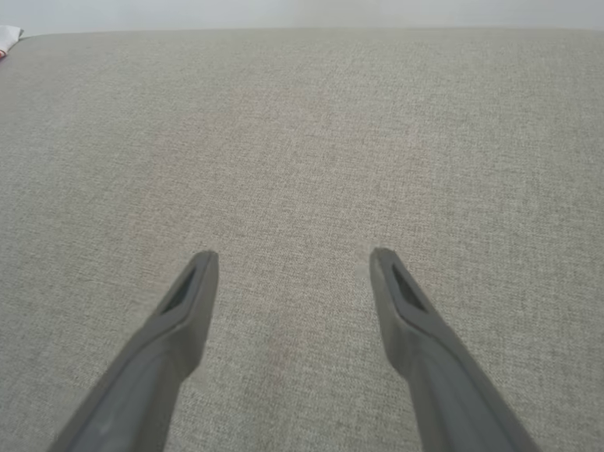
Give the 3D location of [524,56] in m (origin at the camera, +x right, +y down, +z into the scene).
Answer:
(0.158, -0.120, 0.272)

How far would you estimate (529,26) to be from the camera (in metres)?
0.461

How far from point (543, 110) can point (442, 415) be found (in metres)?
0.223

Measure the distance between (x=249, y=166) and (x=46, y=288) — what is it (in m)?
0.126

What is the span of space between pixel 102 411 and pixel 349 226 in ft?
0.462

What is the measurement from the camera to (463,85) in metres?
0.254

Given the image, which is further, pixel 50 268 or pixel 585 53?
pixel 585 53

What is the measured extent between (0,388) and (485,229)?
236 millimetres

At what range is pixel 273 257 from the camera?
0.601 ft

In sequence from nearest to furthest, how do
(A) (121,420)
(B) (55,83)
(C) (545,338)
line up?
(A) (121,420) < (C) (545,338) < (B) (55,83)

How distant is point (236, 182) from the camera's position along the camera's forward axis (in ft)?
0.720

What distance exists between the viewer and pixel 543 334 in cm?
14.1

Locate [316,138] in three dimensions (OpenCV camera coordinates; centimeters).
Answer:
(0.9, -5.3, 23.5)

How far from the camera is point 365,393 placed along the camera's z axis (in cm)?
13.9

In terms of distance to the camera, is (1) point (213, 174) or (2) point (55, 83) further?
(2) point (55, 83)

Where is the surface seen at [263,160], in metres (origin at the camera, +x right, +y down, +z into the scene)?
(-0.023, -0.038, 0.229)

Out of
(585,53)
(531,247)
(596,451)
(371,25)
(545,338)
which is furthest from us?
(371,25)

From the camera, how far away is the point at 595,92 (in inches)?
9.08

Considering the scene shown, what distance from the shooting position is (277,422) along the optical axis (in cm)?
13.9

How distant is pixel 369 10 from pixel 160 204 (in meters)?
0.435

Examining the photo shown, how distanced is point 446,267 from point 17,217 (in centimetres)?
24.8

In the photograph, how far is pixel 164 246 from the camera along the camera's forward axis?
0.198 m

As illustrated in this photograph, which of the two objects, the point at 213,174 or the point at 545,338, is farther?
the point at 213,174
